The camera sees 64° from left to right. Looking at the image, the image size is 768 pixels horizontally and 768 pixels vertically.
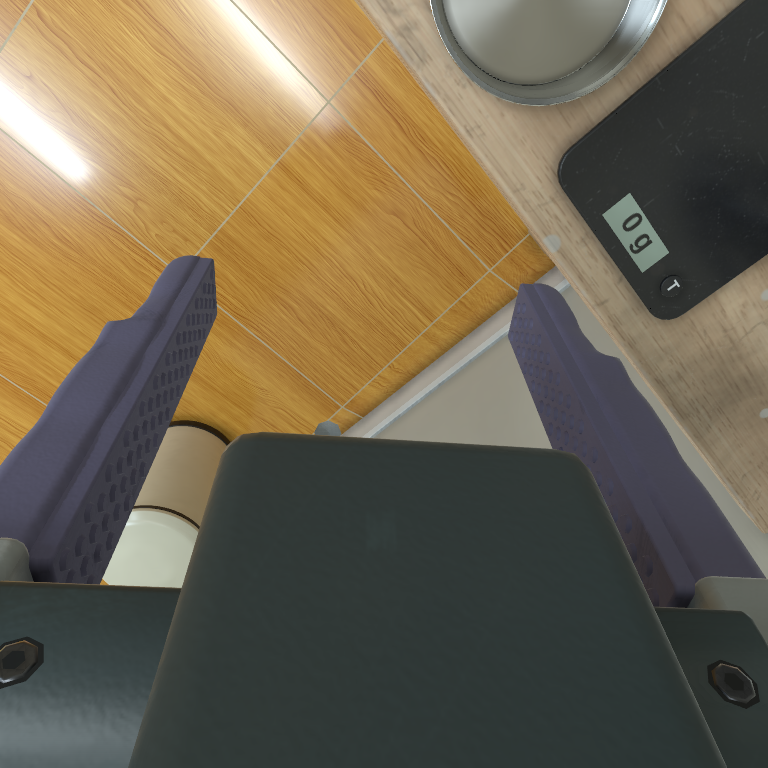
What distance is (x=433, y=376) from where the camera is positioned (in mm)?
1450

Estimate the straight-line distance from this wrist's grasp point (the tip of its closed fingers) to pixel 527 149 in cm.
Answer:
33.7

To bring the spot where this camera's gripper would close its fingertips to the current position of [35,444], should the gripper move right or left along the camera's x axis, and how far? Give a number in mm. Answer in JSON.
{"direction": "left", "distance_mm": 48}

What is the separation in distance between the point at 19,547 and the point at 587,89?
423mm

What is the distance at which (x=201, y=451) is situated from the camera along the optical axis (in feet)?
4.79

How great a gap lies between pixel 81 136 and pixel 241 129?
0.32 meters

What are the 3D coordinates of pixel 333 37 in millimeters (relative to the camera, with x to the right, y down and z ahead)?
(-97, -665, 1174)

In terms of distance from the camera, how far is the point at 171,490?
4.278 feet

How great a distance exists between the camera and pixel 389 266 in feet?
4.55

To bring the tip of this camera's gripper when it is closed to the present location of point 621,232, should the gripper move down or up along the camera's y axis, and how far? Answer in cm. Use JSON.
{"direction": "up", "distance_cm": 9.1}

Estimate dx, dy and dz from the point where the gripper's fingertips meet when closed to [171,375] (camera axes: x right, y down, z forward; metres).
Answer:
(-0.038, 0.022, -0.044)

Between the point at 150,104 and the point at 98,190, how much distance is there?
0.21m

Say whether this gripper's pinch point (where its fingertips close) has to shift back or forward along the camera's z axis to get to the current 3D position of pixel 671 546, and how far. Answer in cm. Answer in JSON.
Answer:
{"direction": "back", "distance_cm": 7.8}

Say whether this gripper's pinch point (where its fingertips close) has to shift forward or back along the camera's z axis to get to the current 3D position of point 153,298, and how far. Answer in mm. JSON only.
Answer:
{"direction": "back", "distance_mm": 30}

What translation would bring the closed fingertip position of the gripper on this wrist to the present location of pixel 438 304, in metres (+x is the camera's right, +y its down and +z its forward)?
(0.133, -0.163, 1.269)

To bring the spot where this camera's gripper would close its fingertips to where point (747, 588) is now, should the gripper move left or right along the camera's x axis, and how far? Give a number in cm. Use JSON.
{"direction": "right", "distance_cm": 5.3}

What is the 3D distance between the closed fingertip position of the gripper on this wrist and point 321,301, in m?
1.27

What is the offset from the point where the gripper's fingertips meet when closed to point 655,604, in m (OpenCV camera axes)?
(0.043, 0.055, -0.080)

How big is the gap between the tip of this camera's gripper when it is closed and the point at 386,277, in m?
1.25

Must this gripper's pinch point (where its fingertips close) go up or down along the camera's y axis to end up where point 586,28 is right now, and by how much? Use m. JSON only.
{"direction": "up", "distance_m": 0.212}
